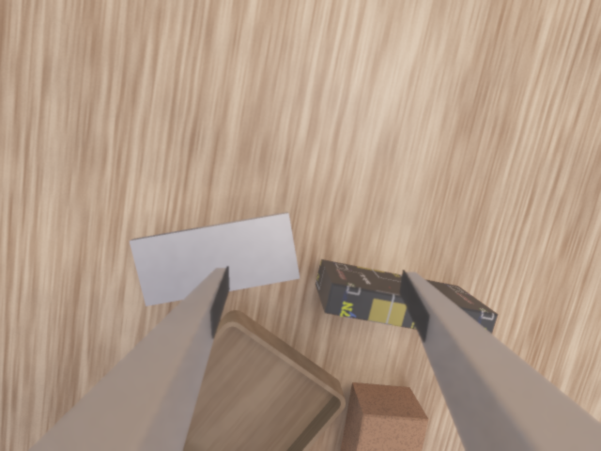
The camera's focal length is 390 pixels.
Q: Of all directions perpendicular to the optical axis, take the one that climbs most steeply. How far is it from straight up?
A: about 79°
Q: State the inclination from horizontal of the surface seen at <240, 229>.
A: about 0°
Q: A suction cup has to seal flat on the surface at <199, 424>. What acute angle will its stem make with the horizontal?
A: about 90°
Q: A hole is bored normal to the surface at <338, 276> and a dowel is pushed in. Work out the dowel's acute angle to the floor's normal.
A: about 90°
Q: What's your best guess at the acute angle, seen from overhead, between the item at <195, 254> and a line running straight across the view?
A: about 9°
